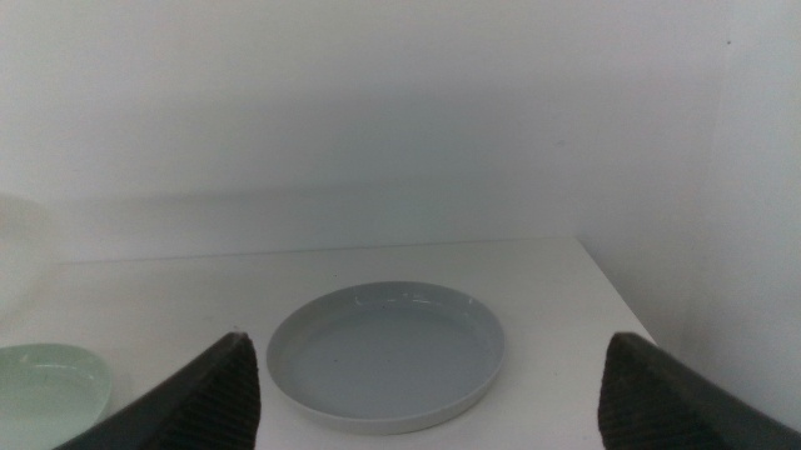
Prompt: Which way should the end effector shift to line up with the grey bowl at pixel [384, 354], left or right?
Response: Left.

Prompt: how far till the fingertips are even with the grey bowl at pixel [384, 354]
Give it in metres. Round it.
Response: 0.29 m.

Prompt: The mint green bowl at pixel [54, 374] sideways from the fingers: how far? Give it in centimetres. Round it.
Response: Left by 28 cm.

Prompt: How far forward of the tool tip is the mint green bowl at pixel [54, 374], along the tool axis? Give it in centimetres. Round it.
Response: 28 cm.

